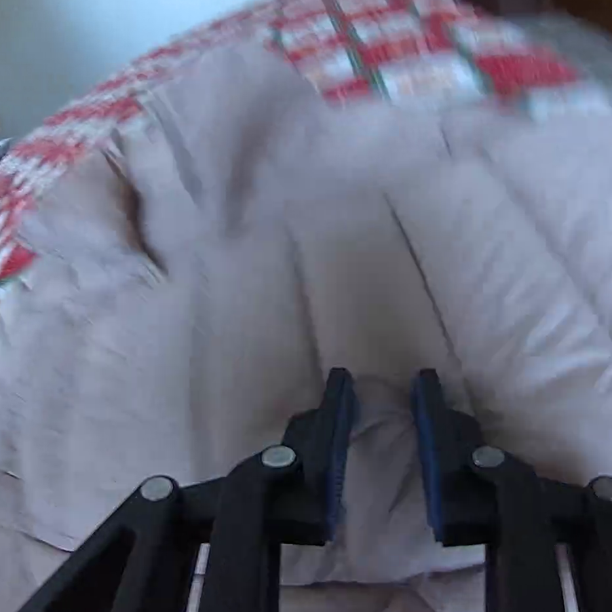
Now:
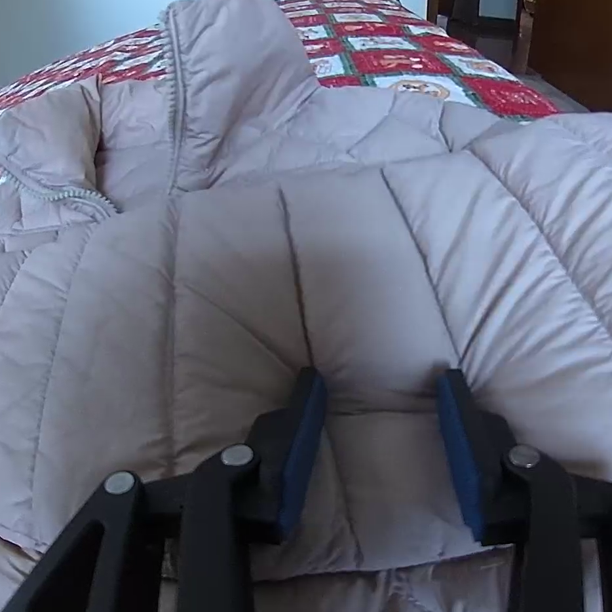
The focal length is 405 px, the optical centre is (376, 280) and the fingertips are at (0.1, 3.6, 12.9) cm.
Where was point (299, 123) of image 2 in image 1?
[307, 154]
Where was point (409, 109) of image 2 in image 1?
[408, 123]
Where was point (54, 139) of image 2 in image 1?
[89, 213]
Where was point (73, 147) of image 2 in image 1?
[107, 214]
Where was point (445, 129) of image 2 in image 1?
[446, 136]
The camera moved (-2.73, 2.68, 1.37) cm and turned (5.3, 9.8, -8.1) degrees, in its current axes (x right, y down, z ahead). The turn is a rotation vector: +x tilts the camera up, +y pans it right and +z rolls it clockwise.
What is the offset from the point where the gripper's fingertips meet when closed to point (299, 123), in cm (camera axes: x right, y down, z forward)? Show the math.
In image 1: (307, 154)
Lens distortion: too large to triangulate
Estimated depth ≈ 21.8 cm
Right of the camera ≈ -4.4 cm
Down from the camera ≈ -9.1 cm
Offset = (right, down, depth) - fingertips = (-4.4, -9.1, 21.8) - (0.1, 3.6, 12.9) = (-4.5, -12.7, 8.9) cm
If I closed now, would that point be between the fingertips? no
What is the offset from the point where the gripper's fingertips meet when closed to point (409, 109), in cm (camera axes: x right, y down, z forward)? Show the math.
In image 1: (408, 123)
Lens distortion: small
Corrected for the turn = (408, 123) rotated by (-5.3, -9.8, 8.1) degrees = (357, 166)
Shift in y = 166 - 109 = 57 px
Pixels from centre = 166 - 280 = -114 px
Depth = (focal length × move down - pixels from centre × move ahead) / shift = (405 × 2.68 - (-114) × 1.37) / 57 = (1085.4 - (-156.18)) / 57 = 1241.58 / 57 = 21.8 cm
Right of the camera ≈ 1.9 cm
Down from the camera ≈ -9.9 cm
Offset = (right, down, depth) - fingertips = (1.9, -9.9, 21.8) - (0.1, 3.6, 12.9) = (1.8, -13.5, 8.9) cm
If I closed now, would that point be between the fingertips? no
